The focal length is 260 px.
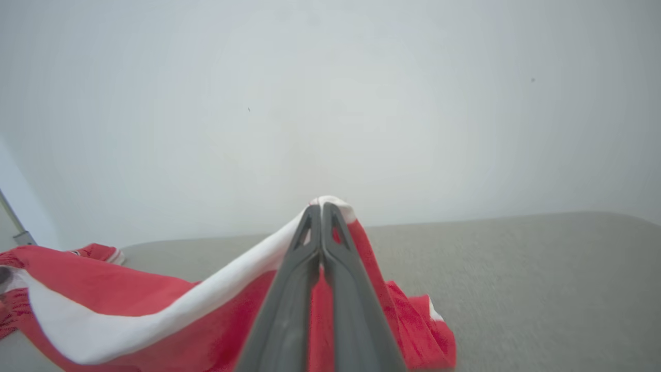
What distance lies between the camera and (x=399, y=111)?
1.809ft

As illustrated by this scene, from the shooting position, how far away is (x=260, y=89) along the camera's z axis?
23.59 inches

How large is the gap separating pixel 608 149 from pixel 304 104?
0.647 metres

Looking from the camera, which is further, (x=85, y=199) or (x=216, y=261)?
(x=85, y=199)

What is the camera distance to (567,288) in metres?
0.259

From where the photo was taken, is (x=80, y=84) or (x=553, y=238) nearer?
(x=553, y=238)

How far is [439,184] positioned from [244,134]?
1.622 ft

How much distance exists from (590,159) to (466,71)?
1.047 feet

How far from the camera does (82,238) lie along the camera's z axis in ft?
3.049

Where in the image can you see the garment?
[155, 321]

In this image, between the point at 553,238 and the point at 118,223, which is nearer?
the point at 553,238

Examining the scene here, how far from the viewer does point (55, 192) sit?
0.884m

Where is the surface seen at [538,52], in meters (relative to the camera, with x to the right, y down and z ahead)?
(0.396, -0.293, 0.461)

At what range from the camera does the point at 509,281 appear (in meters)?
0.282

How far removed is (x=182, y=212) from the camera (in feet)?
2.556

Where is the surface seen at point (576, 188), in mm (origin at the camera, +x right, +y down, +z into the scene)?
(526, -37, 523)

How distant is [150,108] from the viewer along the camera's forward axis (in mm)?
679

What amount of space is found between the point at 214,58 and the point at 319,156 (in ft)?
1.126
